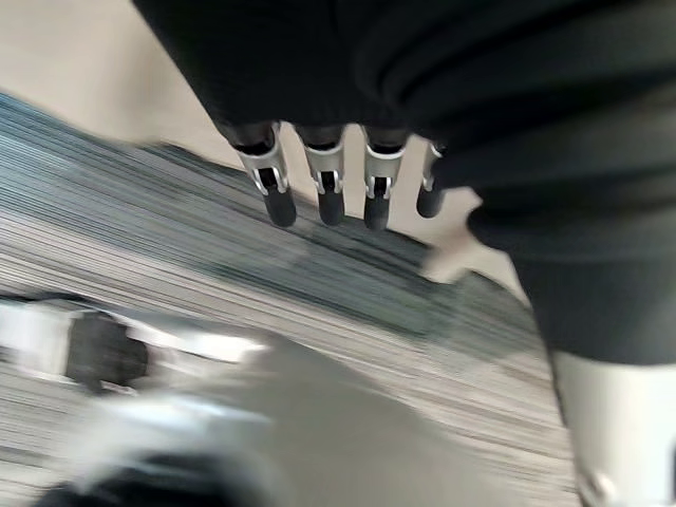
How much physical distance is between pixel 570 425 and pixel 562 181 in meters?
0.07

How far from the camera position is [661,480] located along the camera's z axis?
74mm

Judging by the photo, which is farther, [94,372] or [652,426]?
[94,372]

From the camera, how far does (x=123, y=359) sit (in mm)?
414

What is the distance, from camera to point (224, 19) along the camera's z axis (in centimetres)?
6.0

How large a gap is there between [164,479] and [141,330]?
265mm

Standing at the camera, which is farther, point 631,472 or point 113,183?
point 113,183

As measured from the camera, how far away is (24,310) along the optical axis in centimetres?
40.5

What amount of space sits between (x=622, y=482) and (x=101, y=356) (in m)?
0.51

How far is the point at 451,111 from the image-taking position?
60 mm

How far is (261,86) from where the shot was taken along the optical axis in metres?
0.07

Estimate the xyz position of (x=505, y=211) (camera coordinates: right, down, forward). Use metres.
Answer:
(0.033, -0.011, 0.066)

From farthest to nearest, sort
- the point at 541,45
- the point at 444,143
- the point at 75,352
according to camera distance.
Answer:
the point at 75,352 → the point at 444,143 → the point at 541,45

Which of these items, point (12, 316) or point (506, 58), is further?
point (12, 316)

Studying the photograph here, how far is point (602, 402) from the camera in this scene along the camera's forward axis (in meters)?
0.07

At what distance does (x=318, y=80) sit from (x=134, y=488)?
10.59 inches

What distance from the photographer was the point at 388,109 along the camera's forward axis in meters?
0.07

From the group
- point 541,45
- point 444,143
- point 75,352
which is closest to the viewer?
point 541,45

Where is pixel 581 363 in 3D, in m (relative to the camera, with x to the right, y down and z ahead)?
(0.054, 0.023, 0.074)

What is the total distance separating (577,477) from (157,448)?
0.837 ft

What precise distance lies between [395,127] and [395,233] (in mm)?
521

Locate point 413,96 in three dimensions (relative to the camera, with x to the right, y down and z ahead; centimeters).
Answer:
(1.3, -3.2, 6.1)

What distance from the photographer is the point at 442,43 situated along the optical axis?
0.05m
